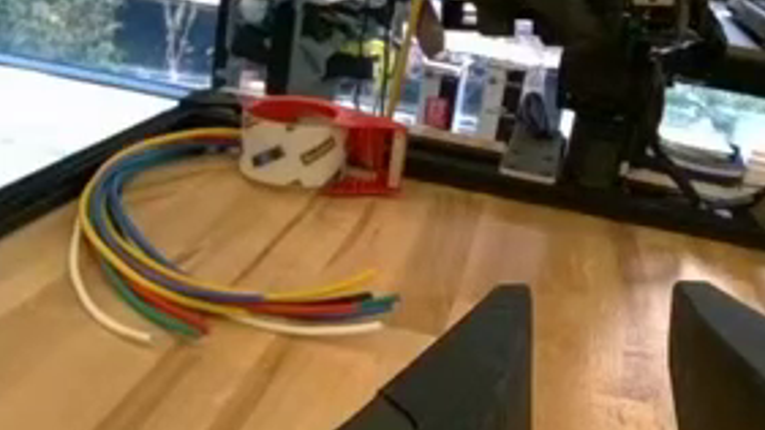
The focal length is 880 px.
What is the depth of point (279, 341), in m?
0.483
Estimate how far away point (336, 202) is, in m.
0.700
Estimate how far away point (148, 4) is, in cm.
359.3
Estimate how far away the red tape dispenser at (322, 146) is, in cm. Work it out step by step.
True span ≈ 12.8 cm
Endpoints: (245, 133), (403, 161)
Span in the image = √((403 − 245)² + (161 − 133)²) = 160 px
Distance from the camera = focal length × true span ÷ span in the image = 880 × 12.8 ÷ 160 = 70.4 cm
